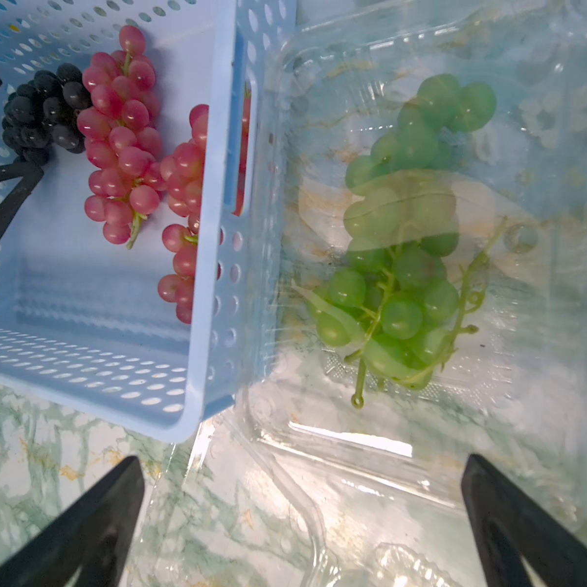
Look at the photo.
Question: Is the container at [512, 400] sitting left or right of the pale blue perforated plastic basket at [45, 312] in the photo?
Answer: Right

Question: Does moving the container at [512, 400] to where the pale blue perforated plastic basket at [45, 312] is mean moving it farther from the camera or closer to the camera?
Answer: Farther

